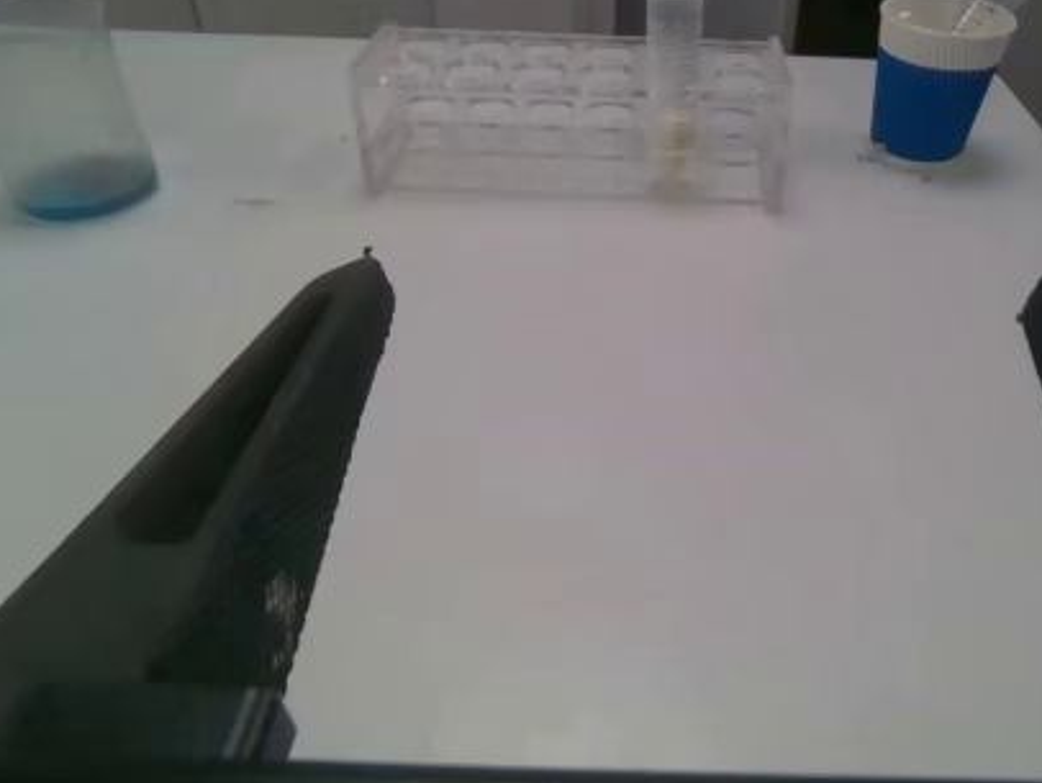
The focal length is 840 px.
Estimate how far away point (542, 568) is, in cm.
29.2
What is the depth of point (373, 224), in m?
0.46
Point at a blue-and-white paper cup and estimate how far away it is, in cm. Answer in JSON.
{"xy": [938, 65], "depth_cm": 47.3}
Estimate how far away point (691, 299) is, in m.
0.41
